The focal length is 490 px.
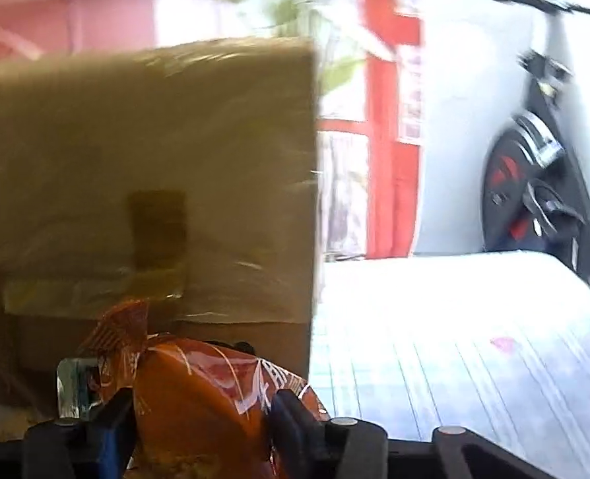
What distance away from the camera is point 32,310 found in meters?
0.24

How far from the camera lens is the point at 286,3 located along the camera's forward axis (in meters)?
0.61

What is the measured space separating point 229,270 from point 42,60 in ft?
0.45

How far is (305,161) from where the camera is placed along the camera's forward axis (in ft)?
0.71

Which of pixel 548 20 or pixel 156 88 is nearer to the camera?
pixel 156 88

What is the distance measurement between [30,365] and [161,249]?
118 mm

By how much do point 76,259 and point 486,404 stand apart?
0.881ft

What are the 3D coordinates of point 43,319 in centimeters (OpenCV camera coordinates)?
(-13.8, 4.3, 24.5)

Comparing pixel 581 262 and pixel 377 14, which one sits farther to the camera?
pixel 581 262

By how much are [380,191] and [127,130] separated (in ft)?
1.86

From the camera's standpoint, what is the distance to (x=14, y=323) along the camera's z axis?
0.807ft

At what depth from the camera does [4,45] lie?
0.51 m

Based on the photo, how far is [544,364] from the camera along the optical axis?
1.111 feet

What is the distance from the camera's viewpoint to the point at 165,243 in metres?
0.23

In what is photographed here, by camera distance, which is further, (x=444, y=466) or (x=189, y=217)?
(x=189, y=217)

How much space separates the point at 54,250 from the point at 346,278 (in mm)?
305

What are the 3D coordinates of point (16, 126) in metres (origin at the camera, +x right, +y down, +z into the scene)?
(-0.130, -0.057, 0.206)

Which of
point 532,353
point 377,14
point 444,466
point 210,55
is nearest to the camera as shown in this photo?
point 444,466

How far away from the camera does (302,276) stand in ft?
0.79

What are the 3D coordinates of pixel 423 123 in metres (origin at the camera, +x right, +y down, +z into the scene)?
(0.201, -0.177, 0.730)

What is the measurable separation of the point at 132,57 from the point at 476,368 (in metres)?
0.30

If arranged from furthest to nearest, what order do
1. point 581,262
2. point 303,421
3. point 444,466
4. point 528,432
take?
point 581,262 > point 528,432 > point 303,421 > point 444,466

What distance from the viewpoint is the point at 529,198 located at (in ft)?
3.01
